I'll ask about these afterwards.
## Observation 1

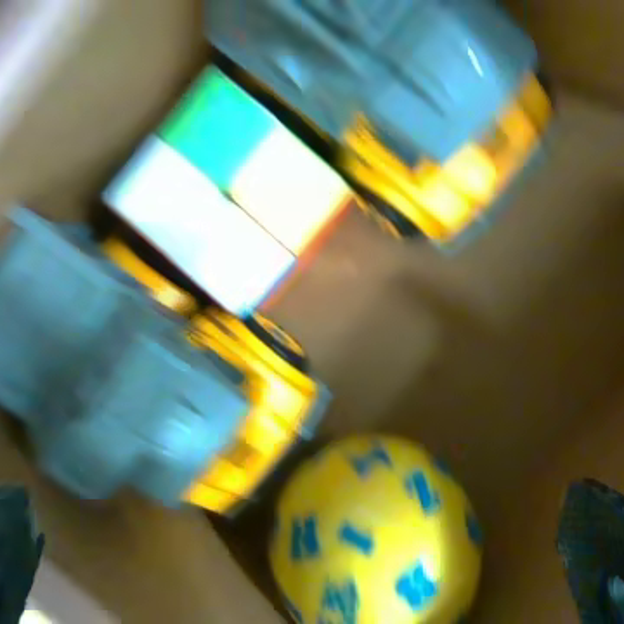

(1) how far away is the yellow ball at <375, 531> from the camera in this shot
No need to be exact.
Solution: 155 millimeters
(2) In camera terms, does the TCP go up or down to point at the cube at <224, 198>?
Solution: up
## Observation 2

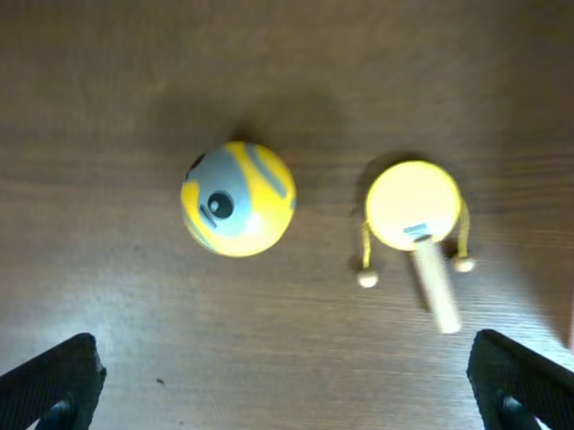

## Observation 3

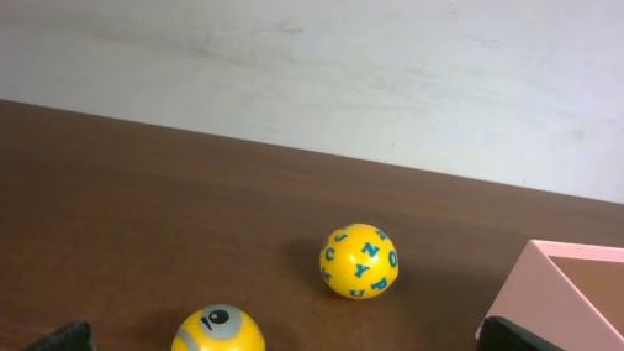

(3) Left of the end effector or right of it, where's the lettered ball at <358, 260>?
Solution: right
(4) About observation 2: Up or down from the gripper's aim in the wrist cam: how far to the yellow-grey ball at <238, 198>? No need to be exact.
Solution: 1 millimeter up
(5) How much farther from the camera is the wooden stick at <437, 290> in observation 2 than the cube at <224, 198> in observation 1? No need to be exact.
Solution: 65 millimeters
